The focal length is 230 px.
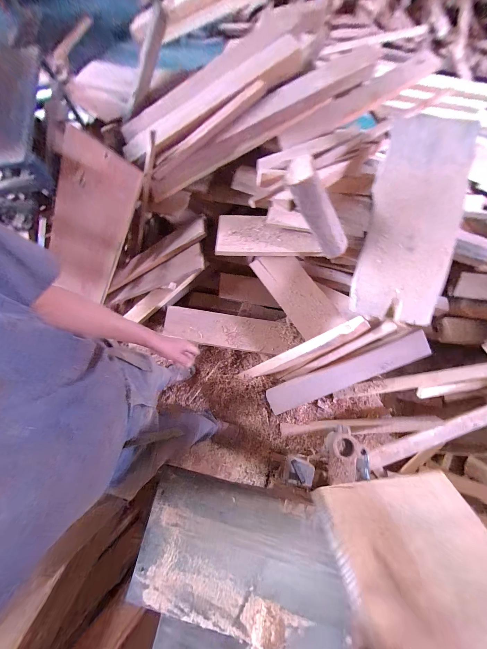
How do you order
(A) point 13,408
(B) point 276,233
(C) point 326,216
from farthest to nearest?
(B) point 276,233, (C) point 326,216, (A) point 13,408

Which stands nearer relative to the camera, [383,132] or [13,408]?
[13,408]

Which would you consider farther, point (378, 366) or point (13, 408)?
point (378, 366)

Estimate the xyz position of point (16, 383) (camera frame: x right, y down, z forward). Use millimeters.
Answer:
(-225, 58, 230)

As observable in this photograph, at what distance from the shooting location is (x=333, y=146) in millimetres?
978

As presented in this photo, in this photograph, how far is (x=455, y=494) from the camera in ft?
1.540

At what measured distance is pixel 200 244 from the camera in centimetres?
120.7

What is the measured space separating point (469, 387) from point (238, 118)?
1599mm

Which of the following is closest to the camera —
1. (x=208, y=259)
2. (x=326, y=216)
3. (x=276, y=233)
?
(x=326, y=216)

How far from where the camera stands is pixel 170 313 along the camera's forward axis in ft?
3.878

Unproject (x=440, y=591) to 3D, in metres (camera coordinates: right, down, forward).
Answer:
(0.263, 0.357, 0.309)

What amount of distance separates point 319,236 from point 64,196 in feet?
3.991

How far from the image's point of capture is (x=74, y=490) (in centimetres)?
27.3

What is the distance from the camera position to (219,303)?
1443mm

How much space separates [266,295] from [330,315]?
0.390 meters

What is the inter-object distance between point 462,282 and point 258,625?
1447mm

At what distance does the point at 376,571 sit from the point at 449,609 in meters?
0.102

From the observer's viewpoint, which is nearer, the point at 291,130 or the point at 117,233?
the point at 291,130

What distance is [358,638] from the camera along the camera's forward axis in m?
0.274

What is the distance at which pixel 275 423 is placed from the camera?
1.112 m

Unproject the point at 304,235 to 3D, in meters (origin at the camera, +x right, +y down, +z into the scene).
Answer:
(0.268, -0.396, 1.027)

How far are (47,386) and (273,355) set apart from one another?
999 mm

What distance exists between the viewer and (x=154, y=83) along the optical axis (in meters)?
1.340
